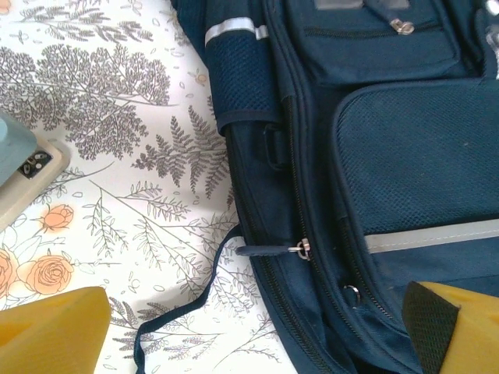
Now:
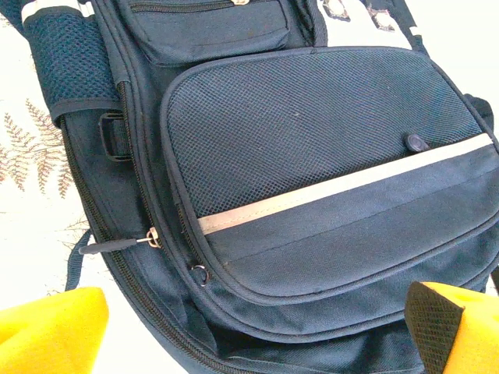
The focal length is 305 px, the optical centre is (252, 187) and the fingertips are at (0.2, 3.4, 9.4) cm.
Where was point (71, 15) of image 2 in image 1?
[248, 37]
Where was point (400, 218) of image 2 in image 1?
out of view
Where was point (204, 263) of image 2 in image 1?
[365, 284]
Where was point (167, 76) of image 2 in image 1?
[327, 96]
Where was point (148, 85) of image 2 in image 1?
[312, 101]
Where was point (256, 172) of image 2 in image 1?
[424, 198]
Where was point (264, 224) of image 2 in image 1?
[431, 254]
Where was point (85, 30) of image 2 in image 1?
[258, 50]
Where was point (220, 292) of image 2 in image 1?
[369, 319]
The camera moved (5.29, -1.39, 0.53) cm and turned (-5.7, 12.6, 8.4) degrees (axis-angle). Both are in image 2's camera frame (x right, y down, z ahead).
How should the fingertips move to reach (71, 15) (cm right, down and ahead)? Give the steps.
Same point in image 1: (248, 37)
Lens distortion: small
With the camera's turn undone = (248, 37) rotated by (5.7, -12.6, -8.4) degrees = (151, -2)
Parallax in x = 151 - 71 = 80 px
Pixels from centre = 151 - 252 = -101 px
Depth = (focal length · move right - pixels from centre · move ahead) / parallax = (305 · 5.29 - (-101) · 0.53) / 80 = (1613.45 - (-53.53)) / 80 = 1666.98 / 80 = 20.8 cm
Right of the camera ≈ -12.5 cm
Down from the camera ≈ -11.9 cm
From the fingertips = (right, down, depth) - fingertips = (-12.5, -11.9, 20.8) - (0.2, 3.4, 9.4) = (-12.7, -15.3, 11.4) cm
Between the fingers? no
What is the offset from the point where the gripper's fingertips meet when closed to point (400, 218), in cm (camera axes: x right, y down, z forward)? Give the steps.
Same point in image 1: out of view, so can't triangulate
Depth ≈ 19.2 cm
Right of the camera = (x - centre x) · depth / focal length = (400 - 252) · 19.2 / 305 = 9.3 cm
Down from the camera = (y - centre y) · depth / focal length = (218 - 187) · 19.2 / 305 = 2.0 cm
From the fingertips = (right, down, depth) - fingertips = (9.3, 2.0, 19.2) - (0.2, 3.4, 9.4) = (9.1, -1.4, 9.8) cm
Between the fingers? no
